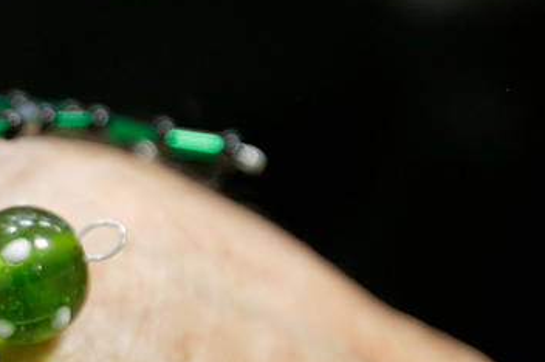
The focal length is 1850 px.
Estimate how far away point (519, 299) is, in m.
0.287
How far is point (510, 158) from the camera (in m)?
0.300
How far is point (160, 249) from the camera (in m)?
0.223
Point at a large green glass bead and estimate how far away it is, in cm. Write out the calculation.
Position in the image: (25, 274)
Edges: (16, 206), (33, 342)
Size in the image = √((33 − 16)² + (342 − 206)²) = 137 px
Physical size ≈ 1.5 cm
Distance from the camera = focal length × physical size ÷ size in the image = 1850 × 1.5 ÷ 137 = 20.3 cm
